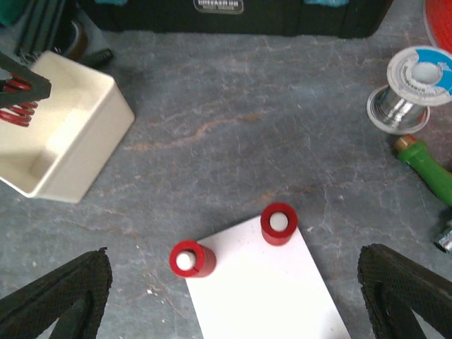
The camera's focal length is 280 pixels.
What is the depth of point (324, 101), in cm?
32.0
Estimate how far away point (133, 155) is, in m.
0.332
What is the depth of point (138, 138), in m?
0.338
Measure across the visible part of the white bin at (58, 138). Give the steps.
Physical span ≈ 14.5 cm
Edge pixels: (23, 194), (96, 70)
Span in the image = sqrt((96 - 23)^2 + (194 - 70)^2) = 144 px
